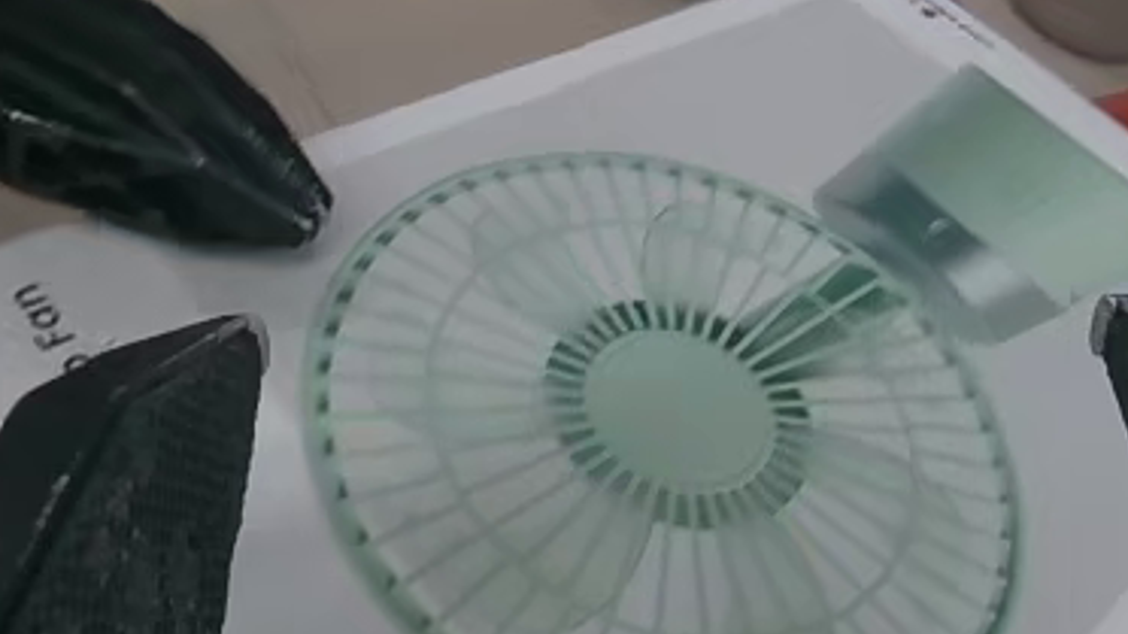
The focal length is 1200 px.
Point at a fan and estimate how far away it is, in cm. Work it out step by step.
Pixel: (656, 459)
Opposite edges: (327, 295), (997, 630)
Apparent size = √((997 - 327)² + (630 - 295)²) = 749 px
Actual size ≈ 10.8 cm
Depth = focal length × actual size / apparent size = 1200 × 10.8 / 749 = 17.3 cm
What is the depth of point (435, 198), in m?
0.199
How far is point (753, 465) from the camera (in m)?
0.177
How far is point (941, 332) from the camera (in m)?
0.205
